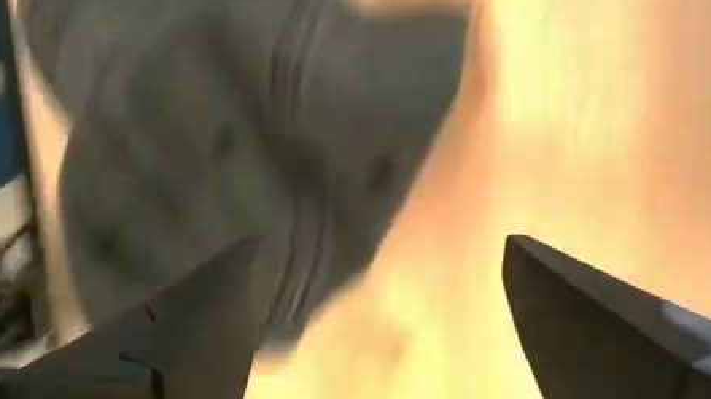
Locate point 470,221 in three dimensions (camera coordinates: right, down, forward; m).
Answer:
(0.043, 0.008, 0.197)

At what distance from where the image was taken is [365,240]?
216 mm

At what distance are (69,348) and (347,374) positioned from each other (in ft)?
0.593

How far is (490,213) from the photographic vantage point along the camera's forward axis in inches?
7.61

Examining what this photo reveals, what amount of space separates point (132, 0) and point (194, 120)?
0.068 metres

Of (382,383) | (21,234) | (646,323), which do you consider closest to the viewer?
(646,323)

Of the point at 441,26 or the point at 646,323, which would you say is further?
the point at 441,26

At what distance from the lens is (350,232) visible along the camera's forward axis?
218 millimetres

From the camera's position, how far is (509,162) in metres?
0.188

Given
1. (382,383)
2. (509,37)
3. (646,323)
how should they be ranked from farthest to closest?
1. (382,383)
2. (509,37)
3. (646,323)

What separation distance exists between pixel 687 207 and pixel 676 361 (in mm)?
125

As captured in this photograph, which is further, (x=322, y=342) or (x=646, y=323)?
(x=322, y=342)

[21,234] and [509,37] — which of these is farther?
[21,234]

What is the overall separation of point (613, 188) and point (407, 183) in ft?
0.237

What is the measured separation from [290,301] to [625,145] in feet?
0.490

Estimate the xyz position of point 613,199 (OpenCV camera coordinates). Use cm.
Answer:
(8.7, 0.0, 17.6)

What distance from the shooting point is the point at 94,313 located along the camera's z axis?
290 millimetres

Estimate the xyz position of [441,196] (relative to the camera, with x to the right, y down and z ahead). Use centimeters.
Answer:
(3.3, -0.1, 20.0)

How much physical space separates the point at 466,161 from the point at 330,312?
9.0cm

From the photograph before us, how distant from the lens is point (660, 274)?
0.174 meters

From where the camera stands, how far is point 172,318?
7.0cm

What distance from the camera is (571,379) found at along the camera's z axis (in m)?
0.085

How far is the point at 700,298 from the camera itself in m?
0.170
